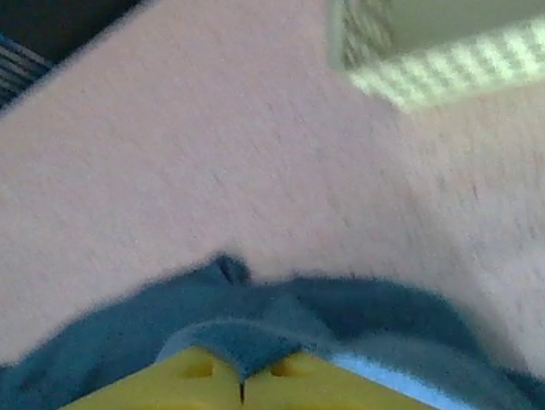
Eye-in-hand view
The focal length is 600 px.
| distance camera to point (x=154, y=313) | 19.9 in |
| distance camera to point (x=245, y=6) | 22.4 in |
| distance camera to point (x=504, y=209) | 15.1 in |
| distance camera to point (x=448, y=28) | 17.0 in |
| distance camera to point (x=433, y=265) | 15.8 in |
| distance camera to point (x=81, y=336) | 21.8 in |
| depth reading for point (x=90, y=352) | 21.0 in |
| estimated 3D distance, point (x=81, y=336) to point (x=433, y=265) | 13.0 in |
